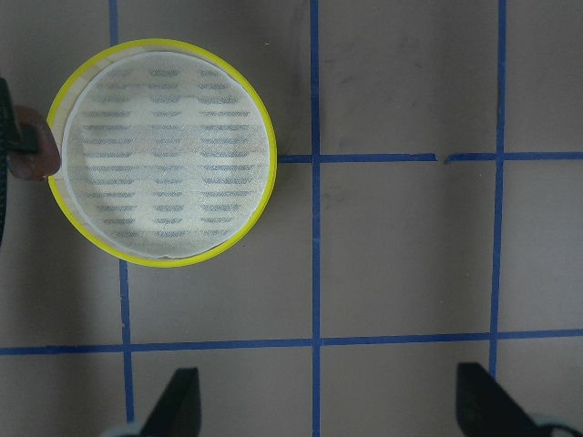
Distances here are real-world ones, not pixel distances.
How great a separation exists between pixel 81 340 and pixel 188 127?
0.316 meters

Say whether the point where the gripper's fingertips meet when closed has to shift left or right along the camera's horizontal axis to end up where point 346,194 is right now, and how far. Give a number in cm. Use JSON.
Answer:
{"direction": "right", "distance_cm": 5.2}

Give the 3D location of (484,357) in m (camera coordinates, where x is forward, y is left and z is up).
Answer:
(0.564, -0.251, -0.190)

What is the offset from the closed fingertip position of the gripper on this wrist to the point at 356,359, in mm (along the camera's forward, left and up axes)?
(396, -68, -129)

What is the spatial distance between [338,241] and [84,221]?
11.53 inches

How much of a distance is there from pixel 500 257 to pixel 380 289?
0.539 ft

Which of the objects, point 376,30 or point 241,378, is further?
point 241,378

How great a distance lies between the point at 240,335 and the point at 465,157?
369 mm

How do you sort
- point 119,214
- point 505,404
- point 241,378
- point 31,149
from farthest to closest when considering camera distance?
point 241,378, point 119,214, point 31,149, point 505,404

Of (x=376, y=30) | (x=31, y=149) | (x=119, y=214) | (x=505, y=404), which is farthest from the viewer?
(x=376, y=30)

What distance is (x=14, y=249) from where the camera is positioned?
20.51 inches

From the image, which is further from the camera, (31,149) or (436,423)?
(436,423)

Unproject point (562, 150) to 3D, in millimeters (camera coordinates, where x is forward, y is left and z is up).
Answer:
(543, -344, 84)

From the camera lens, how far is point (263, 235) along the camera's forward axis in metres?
0.534

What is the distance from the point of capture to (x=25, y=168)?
0.347 metres

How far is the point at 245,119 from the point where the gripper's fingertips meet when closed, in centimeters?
32.4

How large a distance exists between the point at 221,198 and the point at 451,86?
1.051 ft

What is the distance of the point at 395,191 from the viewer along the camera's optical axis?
537mm

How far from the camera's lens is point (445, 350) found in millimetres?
560

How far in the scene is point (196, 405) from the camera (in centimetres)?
14.2

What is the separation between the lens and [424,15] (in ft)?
1.699

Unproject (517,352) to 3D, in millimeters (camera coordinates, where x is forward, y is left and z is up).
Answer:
(566, -298, -185)

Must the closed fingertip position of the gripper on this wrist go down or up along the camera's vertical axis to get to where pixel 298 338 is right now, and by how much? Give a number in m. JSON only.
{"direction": "down", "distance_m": 0.100}

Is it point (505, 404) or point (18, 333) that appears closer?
point (505, 404)

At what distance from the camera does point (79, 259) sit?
1.726ft

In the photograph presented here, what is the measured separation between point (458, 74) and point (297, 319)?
372 millimetres

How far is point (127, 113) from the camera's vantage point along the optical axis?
1.407 feet
